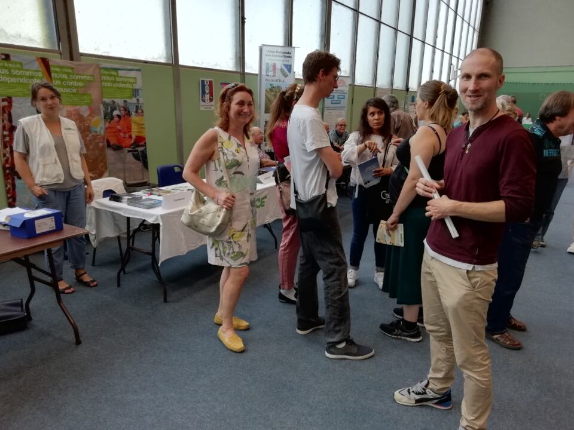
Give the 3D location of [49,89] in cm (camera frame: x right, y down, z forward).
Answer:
(-152, -81, 248)

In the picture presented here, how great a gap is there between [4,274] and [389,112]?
3.22 metres

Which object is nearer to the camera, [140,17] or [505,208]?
[505,208]

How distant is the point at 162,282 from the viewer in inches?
108

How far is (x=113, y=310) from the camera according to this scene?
255 cm

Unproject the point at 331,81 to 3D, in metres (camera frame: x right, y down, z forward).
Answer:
(0.21, -0.62, 1.79)

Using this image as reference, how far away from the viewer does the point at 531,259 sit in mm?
3701

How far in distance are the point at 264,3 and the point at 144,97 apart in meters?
2.51

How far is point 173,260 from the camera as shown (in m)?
3.43

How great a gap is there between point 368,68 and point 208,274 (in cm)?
701

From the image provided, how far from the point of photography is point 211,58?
496 centimetres

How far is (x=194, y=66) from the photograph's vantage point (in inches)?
186

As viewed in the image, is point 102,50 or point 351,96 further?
point 351,96

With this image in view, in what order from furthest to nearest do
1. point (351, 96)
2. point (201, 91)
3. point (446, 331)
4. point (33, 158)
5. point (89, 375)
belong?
point (351, 96)
point (201, 91)
point (33, 158)
point (89, 375)
point (446, 331)

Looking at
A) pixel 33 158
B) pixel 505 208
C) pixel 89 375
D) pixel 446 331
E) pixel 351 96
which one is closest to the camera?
pixel 505 208

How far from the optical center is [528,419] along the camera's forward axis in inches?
67.1

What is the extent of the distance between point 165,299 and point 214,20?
377cm

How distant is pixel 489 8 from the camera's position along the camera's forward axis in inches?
562

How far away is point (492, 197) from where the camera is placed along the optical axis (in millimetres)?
1221

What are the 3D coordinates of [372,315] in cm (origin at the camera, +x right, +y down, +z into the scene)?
(57, 67, 257)

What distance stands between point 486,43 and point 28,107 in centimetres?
1608

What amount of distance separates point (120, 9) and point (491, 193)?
418cm
